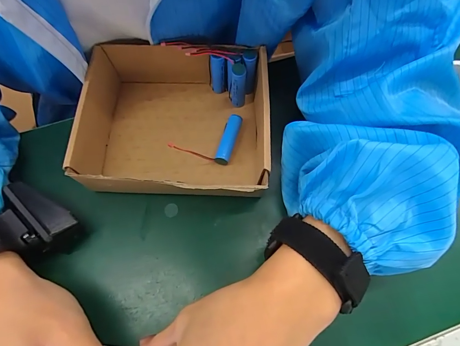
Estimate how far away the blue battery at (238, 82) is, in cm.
29.3
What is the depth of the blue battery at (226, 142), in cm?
29.3
